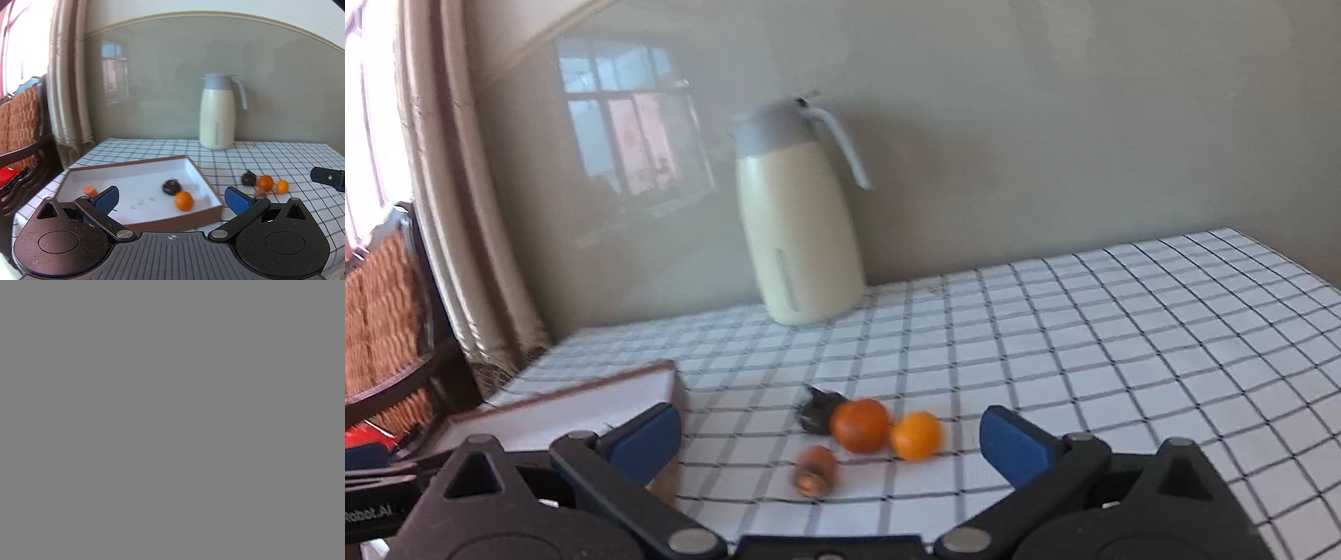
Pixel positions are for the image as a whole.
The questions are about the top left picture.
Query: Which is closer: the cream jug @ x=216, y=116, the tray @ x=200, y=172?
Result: the tray
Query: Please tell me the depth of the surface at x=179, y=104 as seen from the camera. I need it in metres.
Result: 0.650 m
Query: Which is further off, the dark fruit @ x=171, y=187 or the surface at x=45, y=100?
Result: the surface at x=45, y=100
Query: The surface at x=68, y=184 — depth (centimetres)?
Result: 34.0 cm
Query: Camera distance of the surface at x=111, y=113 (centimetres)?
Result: 70.8 cm
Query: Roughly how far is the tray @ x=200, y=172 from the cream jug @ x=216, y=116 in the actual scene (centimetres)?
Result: 24.1 cm
